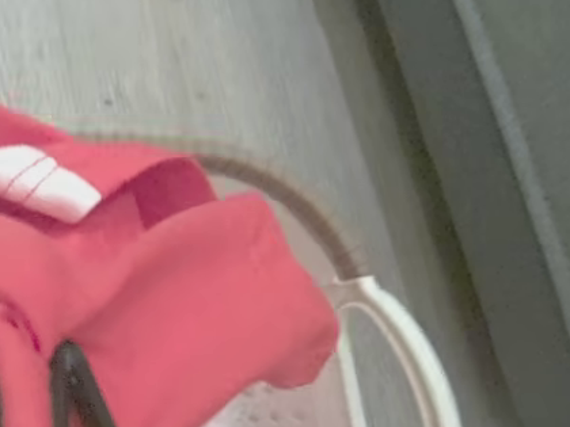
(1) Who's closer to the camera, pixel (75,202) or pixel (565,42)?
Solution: That would be pixel (75,202).
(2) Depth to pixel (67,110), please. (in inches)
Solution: Roughly 15.7 in.
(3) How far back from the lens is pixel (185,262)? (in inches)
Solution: That's 5.2 in.
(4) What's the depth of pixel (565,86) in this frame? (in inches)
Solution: Pixel (565,86) sits about 15.0 in away.
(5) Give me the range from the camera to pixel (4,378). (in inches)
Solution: Close to 3.2 in.
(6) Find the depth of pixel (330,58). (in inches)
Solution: Looks like 20.7 in.
